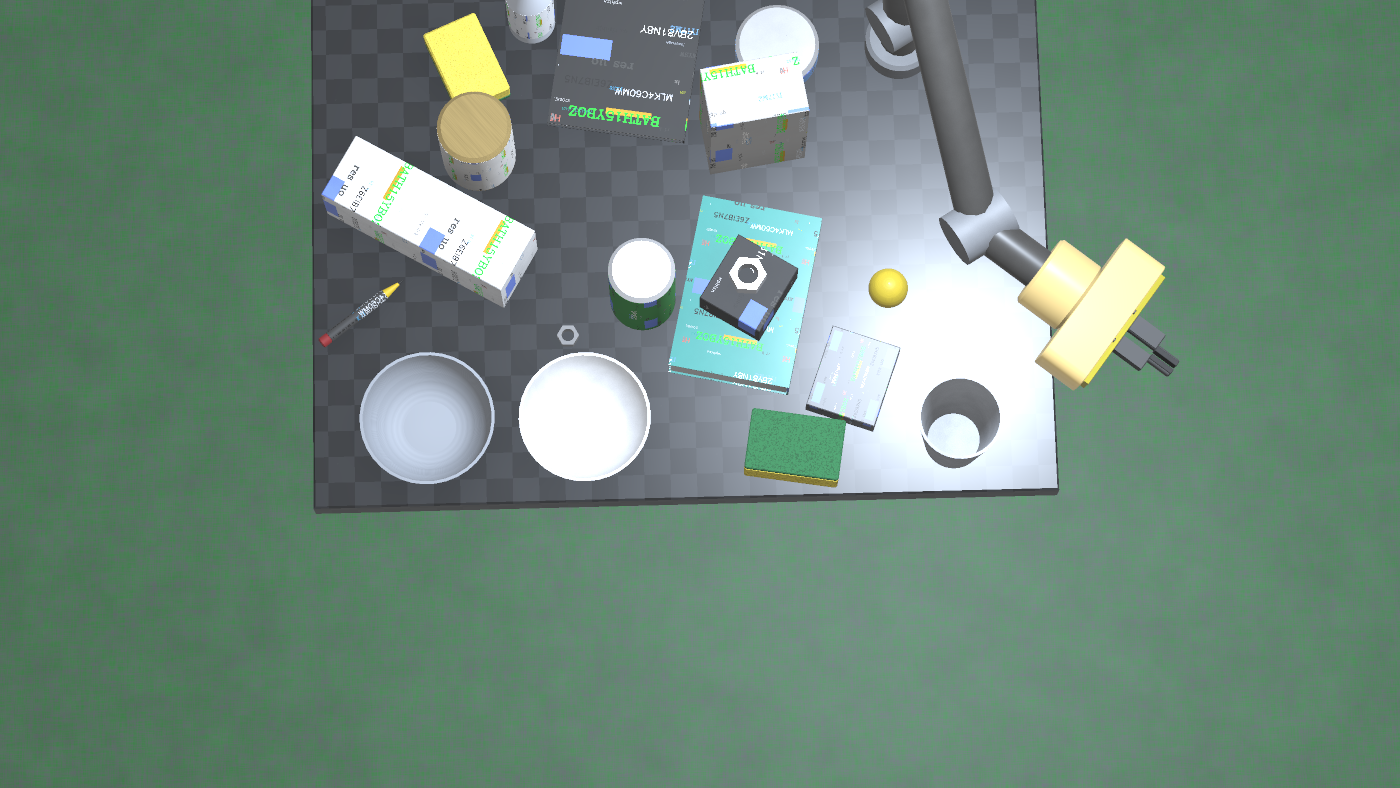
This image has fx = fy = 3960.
**How far is the sponge at column 794, row 447 from me, looking through this camera?
(A) 392 cm (B) 258 cm**
(A) 392 cm

**The nut at column 572, row 341 and the box at column 748, row 305: distance?
(A) 19 cm (B) 10 cm**
(A) 19 cm

**Let me know the depth of the point at column 634, row 175.
(A) 1466 cm (B) 402 cm (C) 211 cm (D) 768 cm**
(B) 402 cm

**Which one's further back, the point at column 382, row 229 or the point at column 745, row 570?
(A) the point at column 745, row 570 (B) the point at column 382, row 229**
(A) the point at column 745, row 570

**depth of the point at column 324, row 190
(A) 701 cm (B) 394 cm**
(B) 394 cm

**If I drew a straight line from the sponge at column 794, row 447 to the point at column 634, row 175, how long would it be?
(A) 33 cm (B) 18 cm**
(A) 33 cm

